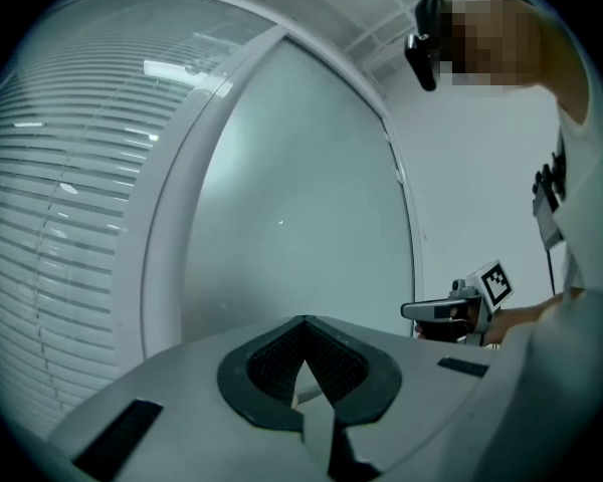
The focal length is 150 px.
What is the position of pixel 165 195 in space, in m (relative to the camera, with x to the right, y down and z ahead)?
(-0.142, -0.049, 0.124)

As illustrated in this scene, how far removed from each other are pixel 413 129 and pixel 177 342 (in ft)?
5.74

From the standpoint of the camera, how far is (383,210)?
1.865 ft

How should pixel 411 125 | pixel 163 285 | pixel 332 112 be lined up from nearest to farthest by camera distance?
pixel 163 285 → pixel 332 112 → pixel 411 125

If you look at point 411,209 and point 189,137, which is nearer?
point 189,137

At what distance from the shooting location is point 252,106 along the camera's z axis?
269 millimetres

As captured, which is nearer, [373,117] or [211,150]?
[211,150]

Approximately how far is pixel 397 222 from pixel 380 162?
1.042 feet

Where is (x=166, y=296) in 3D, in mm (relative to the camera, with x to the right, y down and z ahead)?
(-132, 54, 114)

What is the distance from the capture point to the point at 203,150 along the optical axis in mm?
155

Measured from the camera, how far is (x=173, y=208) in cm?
12.9

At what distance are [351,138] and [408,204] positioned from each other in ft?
1.70

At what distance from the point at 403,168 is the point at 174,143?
1120 millimetres

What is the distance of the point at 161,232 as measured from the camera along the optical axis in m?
0.12

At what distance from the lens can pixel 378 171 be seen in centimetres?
62.8

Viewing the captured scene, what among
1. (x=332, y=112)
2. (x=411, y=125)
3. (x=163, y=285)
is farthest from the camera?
(x=411, y=125)

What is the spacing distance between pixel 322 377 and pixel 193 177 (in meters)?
0.22

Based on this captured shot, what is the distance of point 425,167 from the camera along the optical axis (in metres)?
0.88

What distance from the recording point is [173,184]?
130 mm

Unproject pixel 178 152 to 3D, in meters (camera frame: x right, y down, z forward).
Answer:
(-0.144, -0.106, 0.134)

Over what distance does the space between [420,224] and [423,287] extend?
0.36 m

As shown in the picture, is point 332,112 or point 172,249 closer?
point 172,249

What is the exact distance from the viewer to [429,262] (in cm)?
77.5
